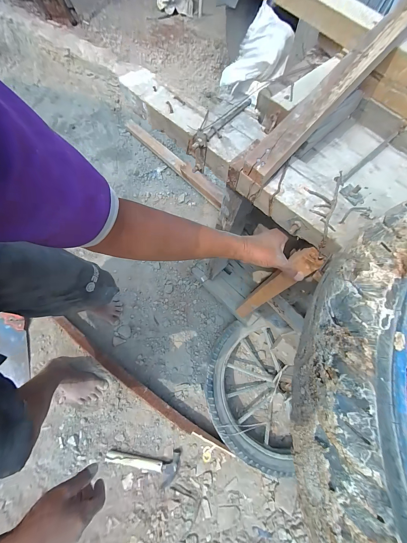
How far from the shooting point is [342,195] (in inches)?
14.42

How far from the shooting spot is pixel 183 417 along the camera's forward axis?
836mm

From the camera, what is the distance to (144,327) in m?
0.992

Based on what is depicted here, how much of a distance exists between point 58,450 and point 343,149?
1.232 meters

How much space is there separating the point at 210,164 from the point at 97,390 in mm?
912

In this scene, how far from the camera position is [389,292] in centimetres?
19.3

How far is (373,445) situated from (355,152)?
487mm

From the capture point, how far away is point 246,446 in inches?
30.97

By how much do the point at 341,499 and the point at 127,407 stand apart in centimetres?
90.3

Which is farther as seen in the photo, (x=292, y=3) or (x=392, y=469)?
(x=292, y=3)

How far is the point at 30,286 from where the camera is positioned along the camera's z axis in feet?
1.523

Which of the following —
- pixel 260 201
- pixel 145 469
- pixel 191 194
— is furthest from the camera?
pixel 191 194

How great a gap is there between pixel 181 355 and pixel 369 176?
851 millimetres

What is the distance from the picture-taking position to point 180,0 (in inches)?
68.52

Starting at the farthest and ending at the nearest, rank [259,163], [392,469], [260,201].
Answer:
[260,201] → [259,163] → [392,469]

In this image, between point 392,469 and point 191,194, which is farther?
point 191,194

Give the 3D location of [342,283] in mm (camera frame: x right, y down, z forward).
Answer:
(126, 11, 210)

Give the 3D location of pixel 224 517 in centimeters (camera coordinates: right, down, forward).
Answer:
(7.1, 85.3, 80.3)

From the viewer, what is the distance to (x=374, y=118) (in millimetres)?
474

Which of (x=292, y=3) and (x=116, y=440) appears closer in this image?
(x=292, y=3)

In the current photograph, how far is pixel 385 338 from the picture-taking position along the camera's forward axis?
7.14 inches

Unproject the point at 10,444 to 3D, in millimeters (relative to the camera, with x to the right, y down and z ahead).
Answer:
(-348, 312, 417)

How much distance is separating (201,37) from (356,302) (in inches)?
85.89
